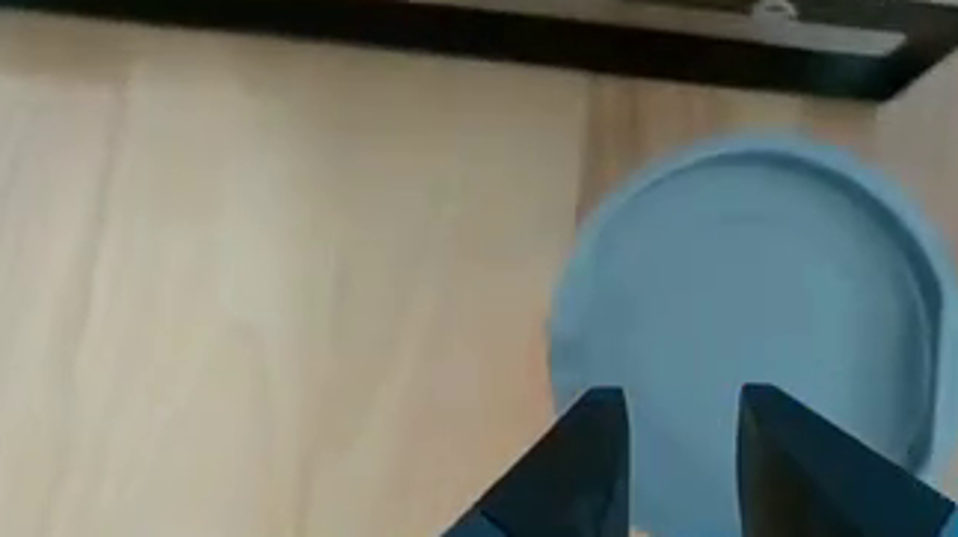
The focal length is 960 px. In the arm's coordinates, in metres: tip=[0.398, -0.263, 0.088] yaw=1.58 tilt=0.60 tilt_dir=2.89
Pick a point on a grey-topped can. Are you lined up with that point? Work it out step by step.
Grey-topped can: pixel (760, 339)
Going straight down, the gripper lands at: (561, 456)
Offset right in the picture ≈ 0.020 m
Offset up in the picture ≈ 0.015 m
Picture right, in the arm's axes = (cos(yaw), sin(yaw)) = (cos(1.58), sin(1.58)) = (-0.009, 1.000)
Picture up, in the arm's axes = (-sin(yaw), cos(yaw)) = (-1.000, -0.009)
Move = offset right × picture right + offset up × picture up = 0.020 × (-0.009, 1.000) + 0.015 × (-1.000, -0.009) = (-0.015, 0.020) m
Target = tip + move = (0.398, -0.263) + (-0.015, 0.020) = (0.383, -0.243) m
Length of the move = √((-0.015)² + 0.020²) = 0.025 m
Lined up (within 0.02 m)? 0.025 ≥ 0.02, so no
